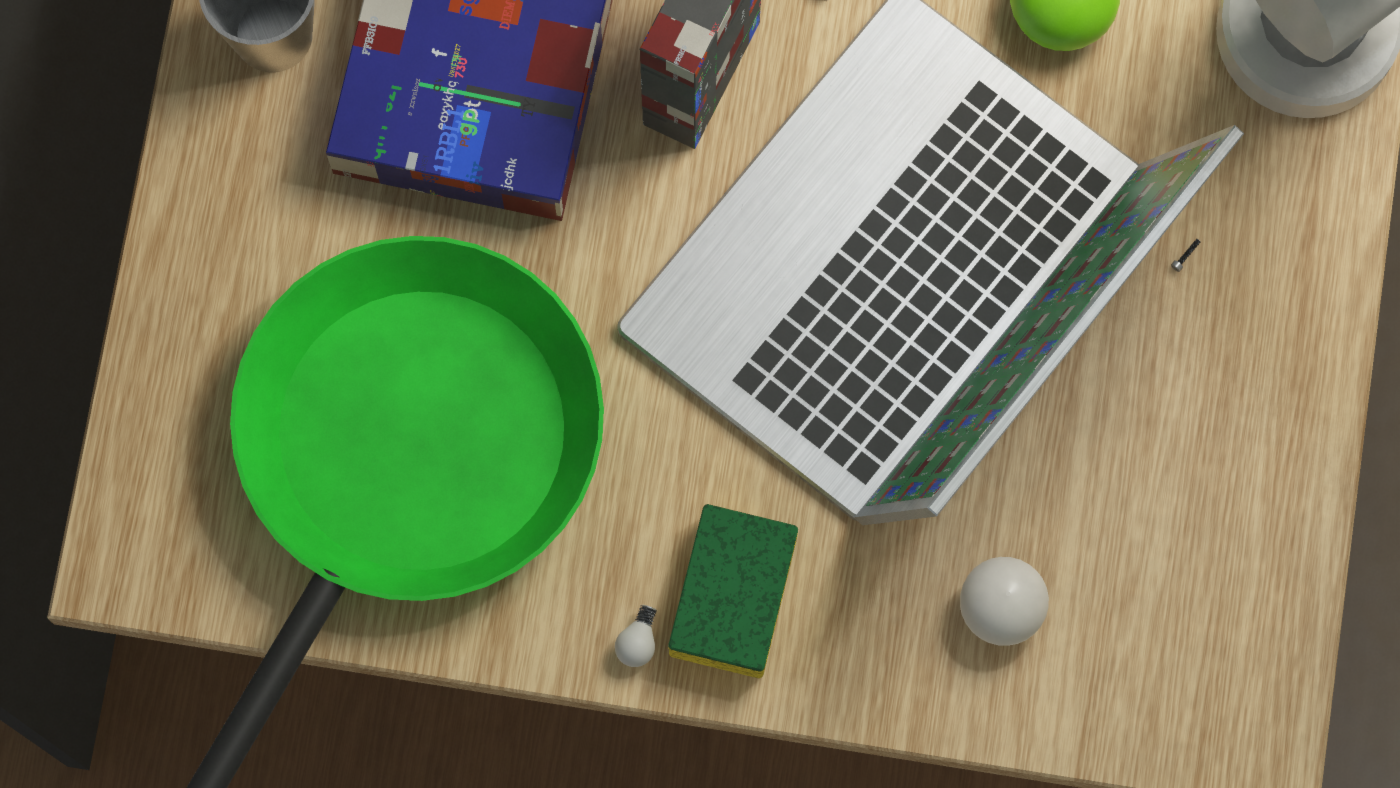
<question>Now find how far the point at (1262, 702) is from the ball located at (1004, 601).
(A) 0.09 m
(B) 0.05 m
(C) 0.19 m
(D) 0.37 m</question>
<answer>C</answer>
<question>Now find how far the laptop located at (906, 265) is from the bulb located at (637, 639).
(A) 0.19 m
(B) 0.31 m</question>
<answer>B</answer>
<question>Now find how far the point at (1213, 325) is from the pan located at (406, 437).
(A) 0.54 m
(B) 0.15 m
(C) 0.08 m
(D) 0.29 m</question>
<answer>A</answer>
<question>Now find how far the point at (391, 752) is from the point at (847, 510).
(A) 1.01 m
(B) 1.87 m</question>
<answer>A</answer>
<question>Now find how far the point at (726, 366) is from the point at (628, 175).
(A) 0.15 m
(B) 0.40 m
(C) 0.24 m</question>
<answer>A</answer>
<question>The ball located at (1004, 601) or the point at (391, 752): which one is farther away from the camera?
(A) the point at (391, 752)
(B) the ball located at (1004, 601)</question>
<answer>A</answer>
